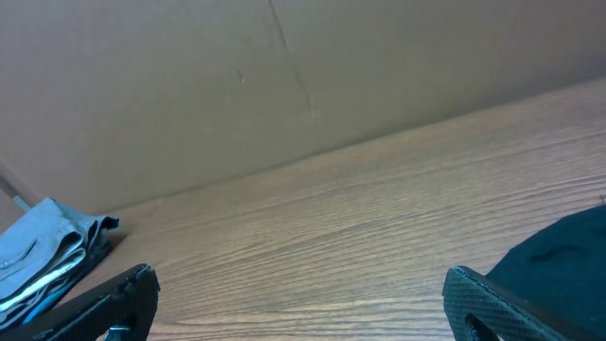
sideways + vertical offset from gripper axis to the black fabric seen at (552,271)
20.6 centimetres right / 10.8 centimetres down.

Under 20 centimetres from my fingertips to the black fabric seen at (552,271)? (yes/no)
No.

